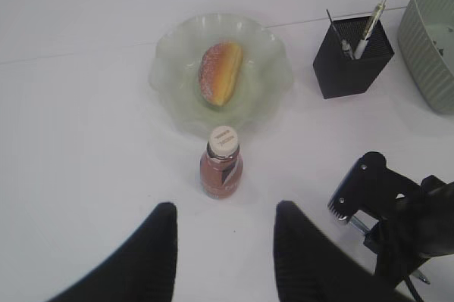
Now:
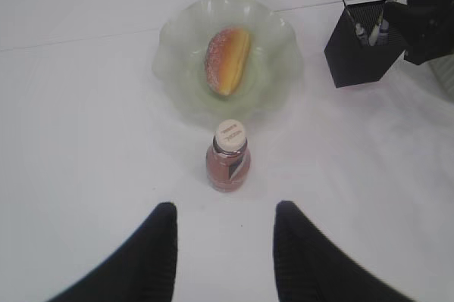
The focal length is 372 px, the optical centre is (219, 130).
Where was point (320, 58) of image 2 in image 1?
[308, 71]
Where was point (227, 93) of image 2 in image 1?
[220, 103]
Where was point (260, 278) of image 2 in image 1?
[252, 282]
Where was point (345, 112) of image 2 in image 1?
[334, 122]
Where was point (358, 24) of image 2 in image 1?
[343, 40]
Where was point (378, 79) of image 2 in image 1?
[364, 91]
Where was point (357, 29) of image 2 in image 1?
[343, 45]
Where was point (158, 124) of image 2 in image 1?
[154, 133]
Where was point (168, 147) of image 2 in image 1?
[163, 155]
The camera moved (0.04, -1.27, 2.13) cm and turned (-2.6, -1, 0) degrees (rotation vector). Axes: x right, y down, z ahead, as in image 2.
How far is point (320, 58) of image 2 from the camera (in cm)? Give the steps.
Same point in image 1: (308, 71)
Lens distortion: small
With the camera's turn undone = (308, 71) rotated by (2.6, 1, 0) degrees = (316, 53)
Disparity in y = 53 − 58 = -5 px, too small to triangulate
Estimated depth ≈ 60.7 cm
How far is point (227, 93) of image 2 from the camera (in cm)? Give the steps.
Same point in image 1: (220, 103)
Lens distortion: small
With the camera's turn undone = (220, 103) rotated by (2.6, 1, 0) degrees = (227, 86)
Disparity in y = 86 − 93 = -7 px, too small to triangulate
Estimated depth ≈ 54.1 cm
